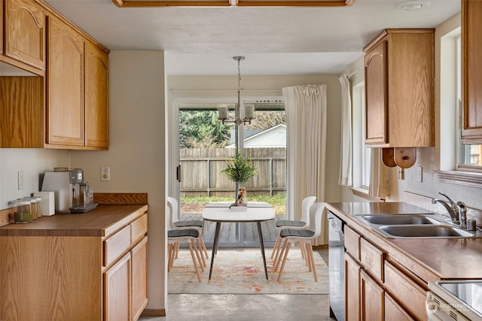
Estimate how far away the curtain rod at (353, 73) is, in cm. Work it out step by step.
Edge pixels: (347, 77), (361, 68)
True size ≈ 20.1 cm
Apparent size = sqrt((361 - 347)^2 + (77 - 68)^2) = 17 px
Focal length ≈ 400 px
Depth = focal length * true size / apparent size = 400 * 20.1 / 17 = 472.9 cm
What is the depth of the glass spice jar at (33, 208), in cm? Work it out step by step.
Edge pixels: (32, 197), (34, 219)
True size ≈ 14.0 cm
Apparent size = sqrt((34 - 32)^2 + (219 - 197)^2) = 22 px
Depth = focal length * true size / apparent size = 400 * 14.0 / 22 = 254.5 cm
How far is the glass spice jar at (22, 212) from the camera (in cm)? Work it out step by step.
Edge pixels: (23, 198), (23, 223)
True size ≈ 14.7 cm
Apparent size = 223 - 198 = 25 px
Depth = focal length * true size / apparent size = 400 * 14.7 / 25 = 235.2 cm
